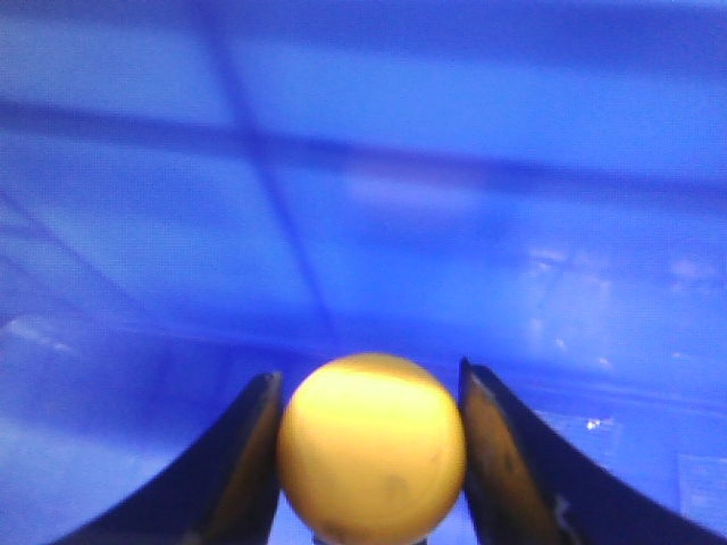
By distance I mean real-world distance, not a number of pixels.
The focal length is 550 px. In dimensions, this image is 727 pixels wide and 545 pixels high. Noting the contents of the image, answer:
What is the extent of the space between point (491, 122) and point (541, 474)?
0.163ft

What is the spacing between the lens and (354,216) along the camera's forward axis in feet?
0.32

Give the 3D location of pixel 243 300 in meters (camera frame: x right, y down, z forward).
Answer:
(-0.034, 0.011, 0.152)

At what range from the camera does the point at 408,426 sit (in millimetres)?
98

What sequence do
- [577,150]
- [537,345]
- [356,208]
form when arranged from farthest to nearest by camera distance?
[537,345], [356,208], [577,150]

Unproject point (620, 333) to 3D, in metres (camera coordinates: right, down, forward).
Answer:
(0.058, 0.017, 0.128)

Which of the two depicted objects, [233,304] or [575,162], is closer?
[575,162]

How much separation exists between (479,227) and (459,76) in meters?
0.04

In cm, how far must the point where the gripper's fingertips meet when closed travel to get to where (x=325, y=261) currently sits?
3.3

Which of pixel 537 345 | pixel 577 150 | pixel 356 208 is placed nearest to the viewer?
pixel 577 150

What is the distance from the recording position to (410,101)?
68 millimetres

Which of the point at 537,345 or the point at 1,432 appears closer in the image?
the point at 537,345

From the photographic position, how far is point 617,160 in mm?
71

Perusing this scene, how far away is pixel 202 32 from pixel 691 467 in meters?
0.18

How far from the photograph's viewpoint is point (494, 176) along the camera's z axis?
7.9cm

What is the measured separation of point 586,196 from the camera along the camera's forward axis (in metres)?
0.08

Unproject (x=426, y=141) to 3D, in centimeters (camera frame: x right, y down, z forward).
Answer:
(0.8, -1.6, 7.4)

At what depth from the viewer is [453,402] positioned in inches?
4.23

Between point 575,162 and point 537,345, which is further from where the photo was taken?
point 537,345

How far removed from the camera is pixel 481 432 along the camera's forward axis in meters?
0.10

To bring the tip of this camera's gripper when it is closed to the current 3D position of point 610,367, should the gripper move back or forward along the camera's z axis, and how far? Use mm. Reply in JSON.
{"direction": "forward", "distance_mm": 36}

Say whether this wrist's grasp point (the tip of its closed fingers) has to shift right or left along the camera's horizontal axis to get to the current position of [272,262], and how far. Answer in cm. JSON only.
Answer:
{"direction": "left", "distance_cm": 2.2}

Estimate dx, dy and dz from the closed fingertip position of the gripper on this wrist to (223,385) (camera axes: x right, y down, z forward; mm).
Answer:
(-50, 11, 75)

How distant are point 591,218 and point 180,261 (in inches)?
3.65

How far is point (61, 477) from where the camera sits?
181mm

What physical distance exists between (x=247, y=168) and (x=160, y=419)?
13.1 centimetres

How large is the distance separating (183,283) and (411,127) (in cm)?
9.7
